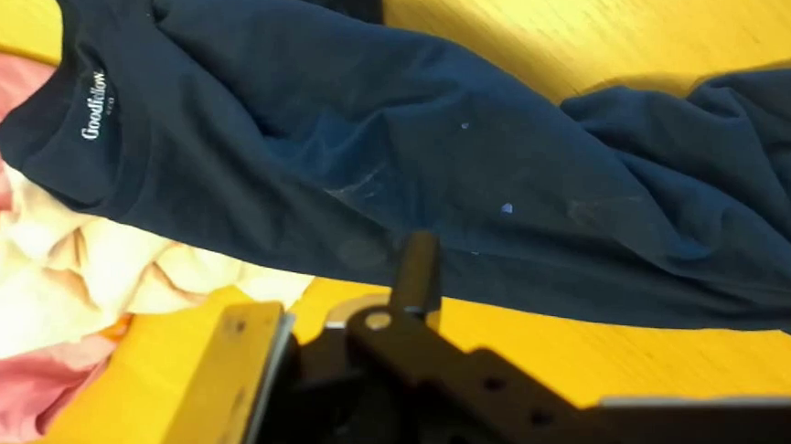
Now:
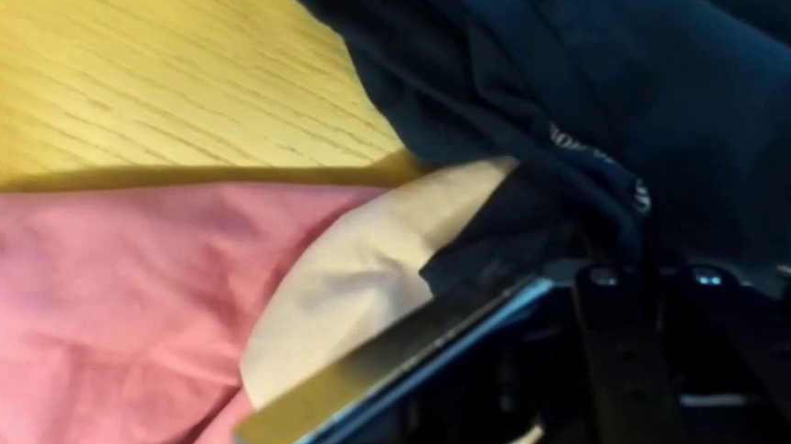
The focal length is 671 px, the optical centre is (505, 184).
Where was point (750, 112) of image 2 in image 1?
[203, 89]
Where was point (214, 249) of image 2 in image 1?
[1, 88]
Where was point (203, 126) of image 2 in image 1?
[6, 25]
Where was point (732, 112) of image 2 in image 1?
[197, 87]
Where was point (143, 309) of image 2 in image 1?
out of view
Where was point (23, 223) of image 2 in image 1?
out of view
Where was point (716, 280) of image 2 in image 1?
on the gripper
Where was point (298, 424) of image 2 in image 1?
on the gripper
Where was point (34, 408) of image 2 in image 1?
out of view
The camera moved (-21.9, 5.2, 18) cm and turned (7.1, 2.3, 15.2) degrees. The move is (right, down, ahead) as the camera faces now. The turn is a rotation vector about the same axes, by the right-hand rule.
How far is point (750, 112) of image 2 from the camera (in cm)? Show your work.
In image 1: (203, 89)
Lens distortion: small
Corrected for the turn = (203, 89) rotated by (-7.1, -2.3, -15.2) degrees = (167, 258)
Parallax in x = 167 - 750 = -583 px
Pixels from centre = 167 - 505 = -338 px
Depth = (focal length × move right - pixels from centre × move ahead) / parallax = (671 × (-21.9) - (-338) × 18) / (-583) = (-14694.9 - (-6084)) / (-583) = -8610.9 / (-583) = 14.8 cm
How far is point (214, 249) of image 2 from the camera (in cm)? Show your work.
In image 1: (1, 88)
Lens distortion: small
Corrected for the turn = (1, 88) rotated by (-7.1, -2.3, -15.2) degrees = (-40, 312)
Parallax in x = -40 - 214 = -254 px
Pixels from centre = -40 - 505 = -545 px
Depth = (focal length × move right - pixels from centre × move ahead) / parallax = (671 × (-21.9) - (-545) × 18) / (-254) = (-14694.9 - (-9810)) / (-254) = -4884.9 / (-254) = 19.2 cm
